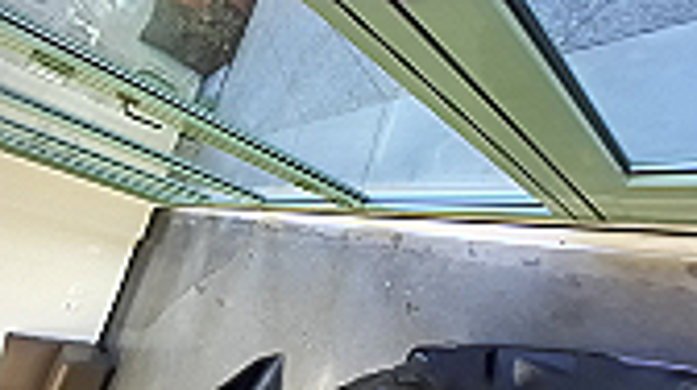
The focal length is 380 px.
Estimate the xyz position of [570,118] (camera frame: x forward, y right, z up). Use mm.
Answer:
(622, 371, 128)

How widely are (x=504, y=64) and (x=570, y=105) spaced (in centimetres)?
15.1

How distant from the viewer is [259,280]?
223.8 cm

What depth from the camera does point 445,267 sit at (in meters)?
1.330

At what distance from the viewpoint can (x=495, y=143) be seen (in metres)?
0.743

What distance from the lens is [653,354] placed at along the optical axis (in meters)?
0.847

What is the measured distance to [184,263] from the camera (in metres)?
3.244

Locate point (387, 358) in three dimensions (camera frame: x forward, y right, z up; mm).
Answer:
(1369, 148, -600)

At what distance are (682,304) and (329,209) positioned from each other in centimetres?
133.7

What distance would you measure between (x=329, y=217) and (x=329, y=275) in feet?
1.026

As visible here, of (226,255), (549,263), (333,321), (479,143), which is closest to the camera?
(479,143)

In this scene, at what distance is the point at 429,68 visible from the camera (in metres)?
0.573

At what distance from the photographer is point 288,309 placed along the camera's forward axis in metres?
1.930

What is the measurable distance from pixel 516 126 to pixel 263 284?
1.833 m

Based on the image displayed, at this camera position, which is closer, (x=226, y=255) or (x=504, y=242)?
(x=504, y=242)

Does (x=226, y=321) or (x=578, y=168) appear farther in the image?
(x=226, y=321)

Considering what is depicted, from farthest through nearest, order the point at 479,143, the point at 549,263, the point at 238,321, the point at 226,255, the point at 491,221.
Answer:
1. the point at 226,255
2. the point at 238,321
3. the point at 491,221
4. the point at 549,263
5. the point at 479,143

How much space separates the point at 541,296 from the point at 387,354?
59.5 centimetres

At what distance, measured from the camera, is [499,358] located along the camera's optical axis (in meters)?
0.880

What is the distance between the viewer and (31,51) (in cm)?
96.4

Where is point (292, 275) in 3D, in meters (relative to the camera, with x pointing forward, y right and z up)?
(2.006, -0.294, -0.433)

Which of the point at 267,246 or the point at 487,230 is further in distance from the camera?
the point at 267,246

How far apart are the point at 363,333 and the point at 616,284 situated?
896 millimetres
